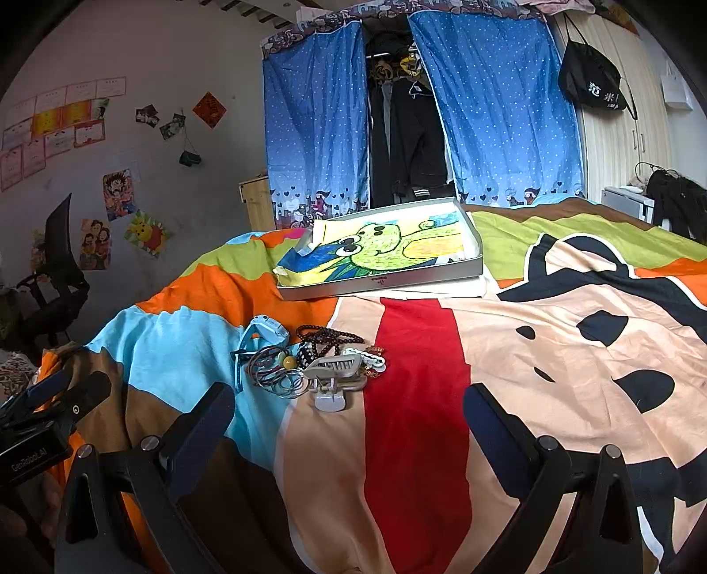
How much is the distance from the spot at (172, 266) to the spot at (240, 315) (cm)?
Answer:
200.9
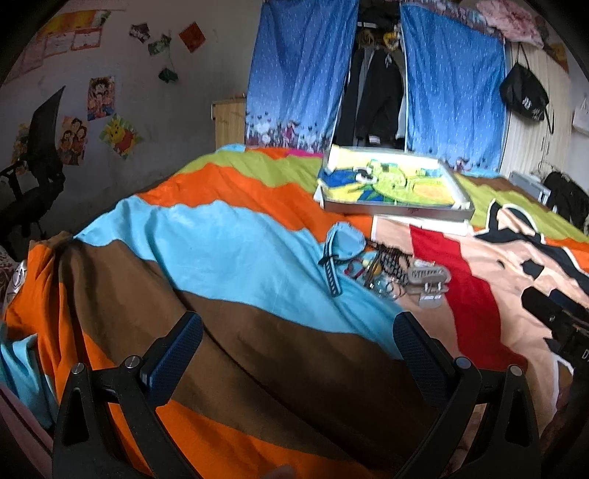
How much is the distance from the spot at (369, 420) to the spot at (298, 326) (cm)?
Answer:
11.4
